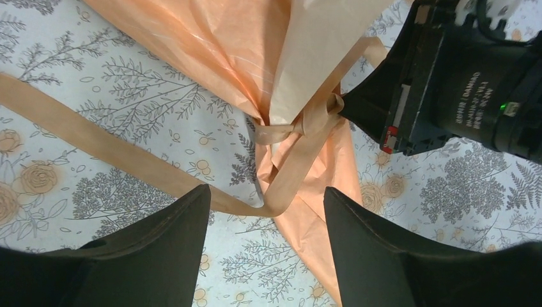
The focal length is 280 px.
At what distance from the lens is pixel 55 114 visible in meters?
0.242

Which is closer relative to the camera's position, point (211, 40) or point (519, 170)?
point (211, 40)

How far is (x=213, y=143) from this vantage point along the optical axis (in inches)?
10.97

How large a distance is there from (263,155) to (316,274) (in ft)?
0.490

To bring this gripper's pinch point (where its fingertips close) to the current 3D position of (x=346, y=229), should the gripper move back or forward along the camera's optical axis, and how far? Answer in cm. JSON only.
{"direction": "back", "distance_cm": 4.3}

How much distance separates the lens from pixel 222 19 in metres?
0.221

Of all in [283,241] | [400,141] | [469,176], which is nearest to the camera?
[400,141]

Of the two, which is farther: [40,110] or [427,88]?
[40,110]

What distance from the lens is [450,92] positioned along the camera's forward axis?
0.160m

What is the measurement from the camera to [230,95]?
24.4cm

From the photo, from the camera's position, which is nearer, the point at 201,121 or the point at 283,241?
the point at 201,121

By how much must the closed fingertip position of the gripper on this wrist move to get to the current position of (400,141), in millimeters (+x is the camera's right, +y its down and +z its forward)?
(88, -29, 34)

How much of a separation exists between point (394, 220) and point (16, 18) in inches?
16.94

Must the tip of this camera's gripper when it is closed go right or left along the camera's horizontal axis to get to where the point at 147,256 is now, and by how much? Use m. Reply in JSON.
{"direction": "left", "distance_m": 0.032}

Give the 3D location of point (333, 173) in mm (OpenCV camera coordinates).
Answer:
(67, 18, 299)

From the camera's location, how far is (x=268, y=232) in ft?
0.969

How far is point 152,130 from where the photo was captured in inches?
10.37

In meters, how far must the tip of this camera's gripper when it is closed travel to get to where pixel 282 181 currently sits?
0.128

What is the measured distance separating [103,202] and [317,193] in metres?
0.212

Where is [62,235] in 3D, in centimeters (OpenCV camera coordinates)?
(-19.0, 7.1, 24.6)

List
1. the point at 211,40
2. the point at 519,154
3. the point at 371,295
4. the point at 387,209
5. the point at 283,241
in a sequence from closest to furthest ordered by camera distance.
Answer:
the point at 371,295 < the point at 519,154 < the point at 211,40 < the point at 283,241 < the point at 387,209

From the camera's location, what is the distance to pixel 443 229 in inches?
14.05

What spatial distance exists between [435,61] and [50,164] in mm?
310

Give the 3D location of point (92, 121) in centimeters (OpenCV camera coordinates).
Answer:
(-16.5, -3.2, 25.0)

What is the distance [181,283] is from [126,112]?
0.675ft

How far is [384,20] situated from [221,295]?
362 mm

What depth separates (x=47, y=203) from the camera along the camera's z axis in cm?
24.2
